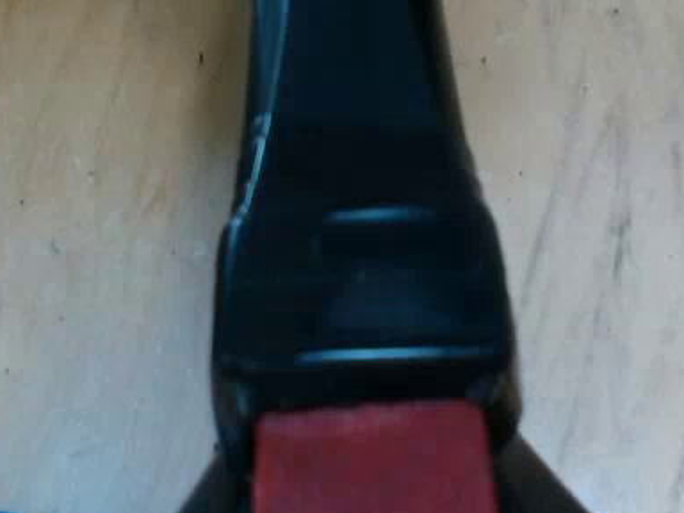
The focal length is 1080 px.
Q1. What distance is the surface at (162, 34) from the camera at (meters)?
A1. 0.287

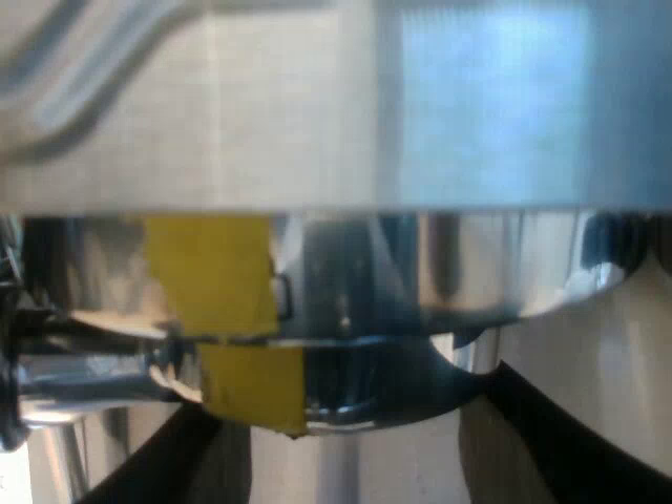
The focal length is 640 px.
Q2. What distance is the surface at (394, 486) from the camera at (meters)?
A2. 0.184

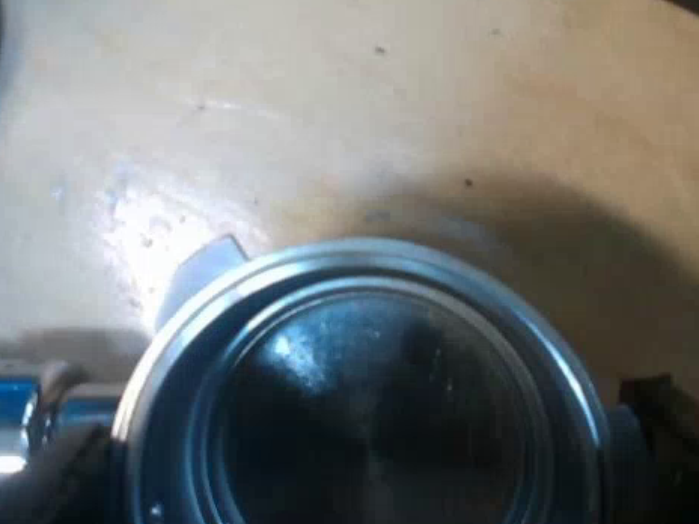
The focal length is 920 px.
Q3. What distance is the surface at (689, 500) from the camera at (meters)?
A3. 0.096

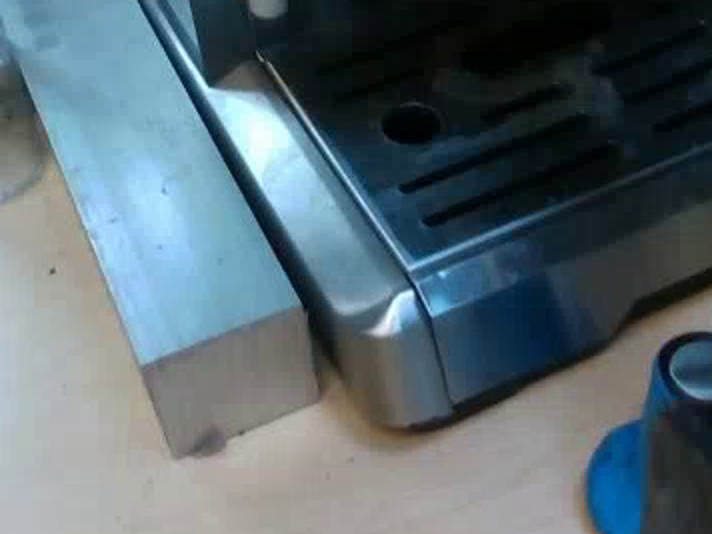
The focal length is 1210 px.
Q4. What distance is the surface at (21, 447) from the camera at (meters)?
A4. 0.387

